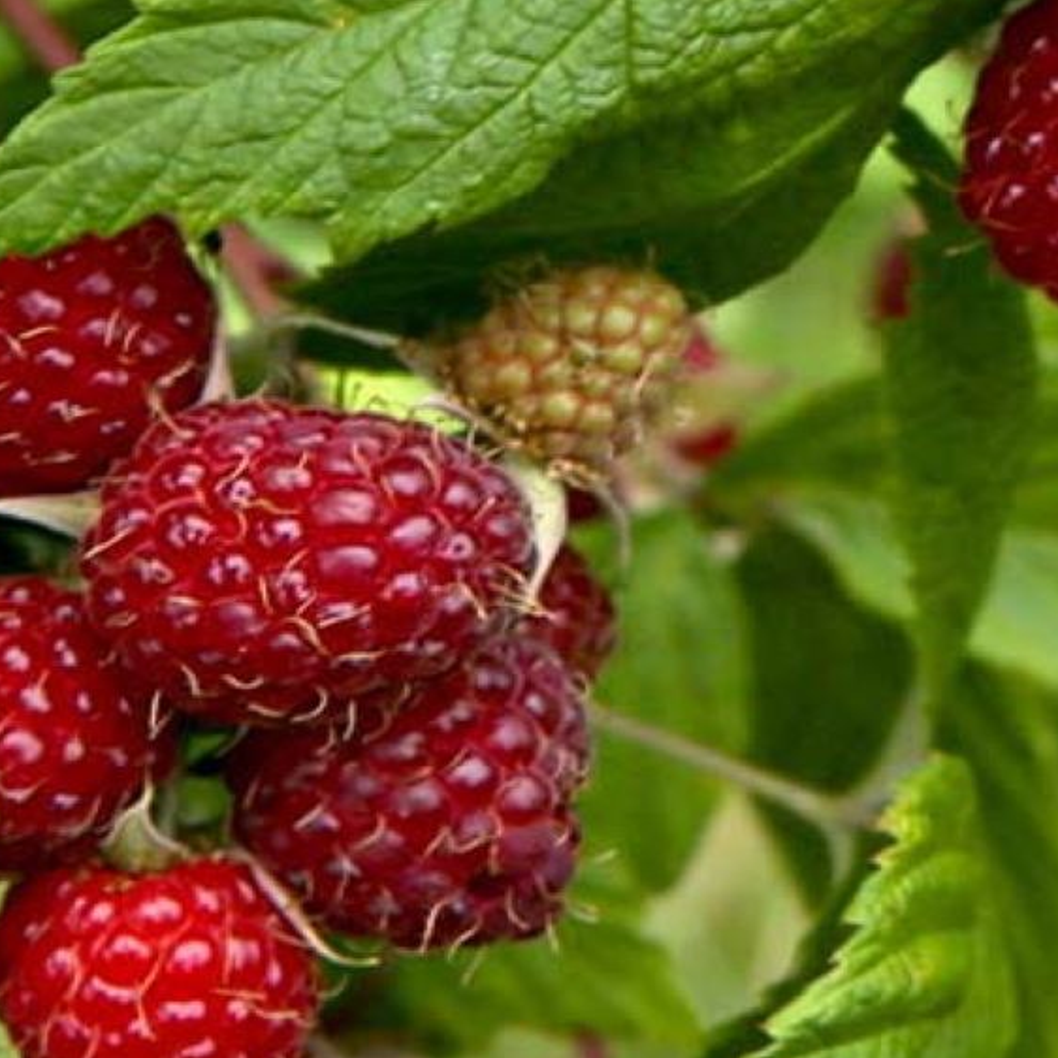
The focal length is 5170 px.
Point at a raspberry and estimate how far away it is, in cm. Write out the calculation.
Location: (298, 558)
Edges: (83, 573), (531, 539)
Size in pixels = sqrt((531 - 83)^2 + (573 - 539)^2) = 449 px
Actual size: about 2.1 cm
Distance = focal length * actual size / size in pixels = 5170 * 2.1 / 449 = 24.2 cm
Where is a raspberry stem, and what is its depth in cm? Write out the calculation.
Location: (735, 772)
Edges: (588, 708), (870, 825)
Size in pixels = sqrt((870 - 588)^2 + (825 - 708)^2) = 305 px
Actual size: about 1.8 cm
Distance = focal length * actual size / size in pixels = 5170 * 1.8 / 305 = 30.5 cm
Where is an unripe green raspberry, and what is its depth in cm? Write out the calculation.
Location: (573, 366)
Edges: (458, 400), (689, 330)
Size in pixels = sqrt((689 - 458)^2 + (400 - 330)^2) = 241 px
Actual size: about 1.2 cm
Distance = focal length * actual size / size in pixels = 5170 * 1.2 / 241 = 25.7 cm
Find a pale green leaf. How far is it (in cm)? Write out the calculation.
Location: (953, 407)
Edges: (908, 113), (936, 706)
Size in pixels = sqrt((936 - 908)^2 + (706 - 113)^2) = 594 px
Actual size: about 3.2 cm
Distance = focal length * actual size / size in pixels = 5170 * 3.2 / 594 = 27.9 cm
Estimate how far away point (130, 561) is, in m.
0.243
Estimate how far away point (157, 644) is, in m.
0.243
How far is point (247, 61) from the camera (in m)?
0.241
